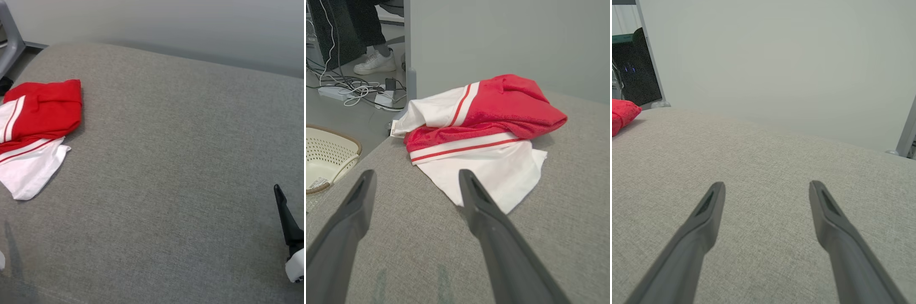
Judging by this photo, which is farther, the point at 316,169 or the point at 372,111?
the point at 372,111

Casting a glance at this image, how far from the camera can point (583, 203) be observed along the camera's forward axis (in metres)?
0.212

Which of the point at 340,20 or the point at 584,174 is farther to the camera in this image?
the point at 340,20

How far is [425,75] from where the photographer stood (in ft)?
2.737

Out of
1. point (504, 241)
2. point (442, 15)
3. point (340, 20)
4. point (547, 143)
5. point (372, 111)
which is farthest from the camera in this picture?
point (340, 20)

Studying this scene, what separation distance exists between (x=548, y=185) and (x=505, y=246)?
17.7cm

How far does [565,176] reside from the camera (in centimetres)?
23.7

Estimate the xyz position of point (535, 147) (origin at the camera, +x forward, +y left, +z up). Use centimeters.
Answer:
(27.1, -9.2, 0.5)

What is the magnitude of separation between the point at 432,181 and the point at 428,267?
0.085 metres

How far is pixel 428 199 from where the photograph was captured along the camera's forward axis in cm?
20.5

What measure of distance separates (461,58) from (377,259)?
2.361 ft

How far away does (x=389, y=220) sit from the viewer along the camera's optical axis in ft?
0.613

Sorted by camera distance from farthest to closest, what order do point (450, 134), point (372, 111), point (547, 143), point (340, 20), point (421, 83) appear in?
point (340, 20)
point (372, 111)
point (421, 83)
point (547, 143)
point (450, 134)

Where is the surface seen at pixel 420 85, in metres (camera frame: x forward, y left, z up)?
(0.871, 0.159, 0.278)

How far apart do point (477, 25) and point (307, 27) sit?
1139 millimetres

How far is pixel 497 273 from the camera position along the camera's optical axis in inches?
2.56

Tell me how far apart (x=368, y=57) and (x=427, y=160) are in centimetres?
140.5

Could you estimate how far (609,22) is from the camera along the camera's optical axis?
56.8cm

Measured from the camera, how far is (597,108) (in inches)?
15.12

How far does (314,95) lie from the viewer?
1.094 meters

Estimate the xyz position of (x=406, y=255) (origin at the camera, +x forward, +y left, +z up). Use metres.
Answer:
(0.166, 0.042, -0.087)

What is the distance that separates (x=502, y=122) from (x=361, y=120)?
0.899 m

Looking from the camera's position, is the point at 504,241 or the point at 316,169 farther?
the point at 316,169
